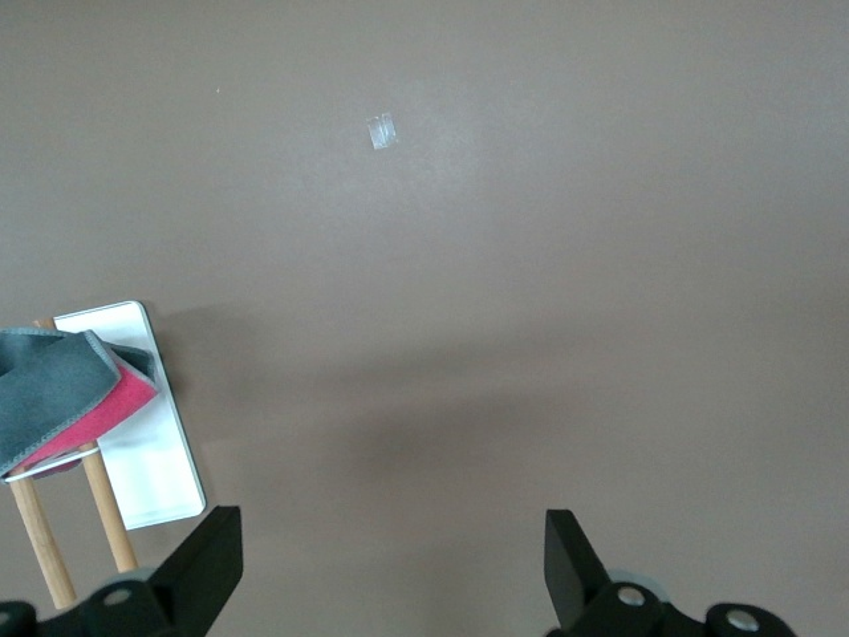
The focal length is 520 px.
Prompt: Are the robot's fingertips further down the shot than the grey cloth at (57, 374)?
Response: Yes.

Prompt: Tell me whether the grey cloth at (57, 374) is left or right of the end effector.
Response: Left.

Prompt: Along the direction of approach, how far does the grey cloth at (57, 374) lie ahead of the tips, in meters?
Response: Approx. 0.246 m.

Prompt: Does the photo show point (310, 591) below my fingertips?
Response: Yes.

